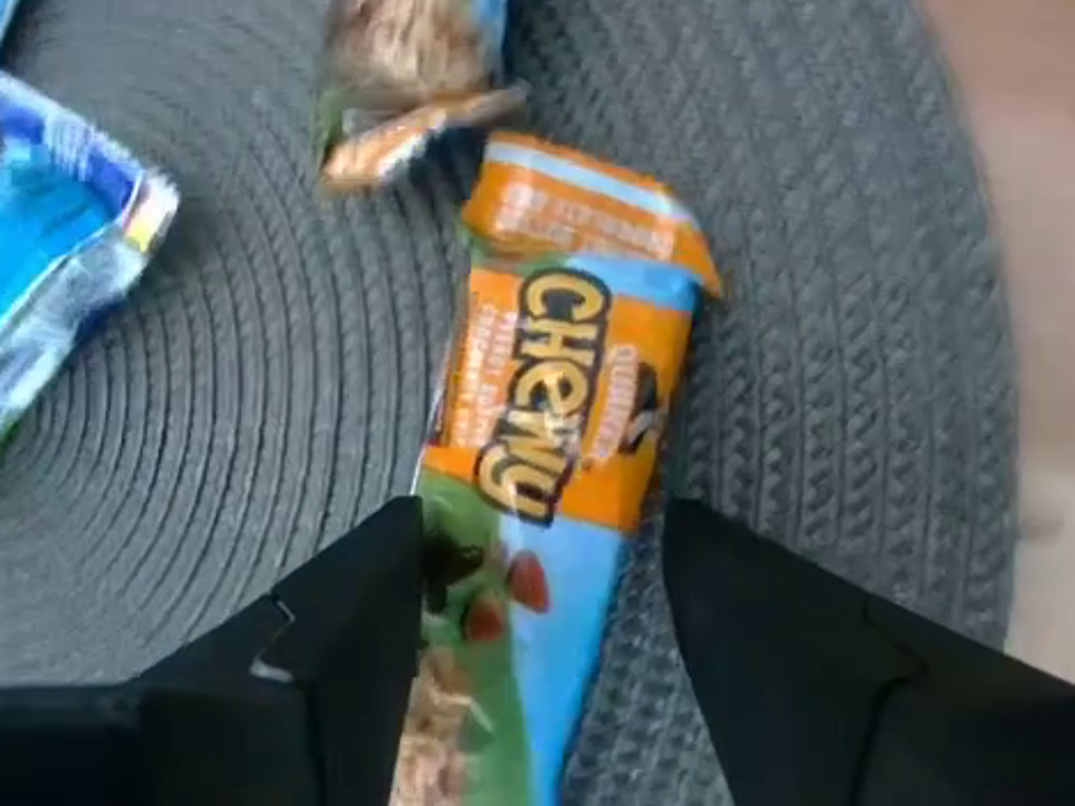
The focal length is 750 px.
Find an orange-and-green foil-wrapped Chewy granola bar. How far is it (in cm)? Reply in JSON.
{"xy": [538, 439], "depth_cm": 10.4}
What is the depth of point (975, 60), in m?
0.117
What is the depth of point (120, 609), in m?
0.151
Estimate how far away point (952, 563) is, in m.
0.108
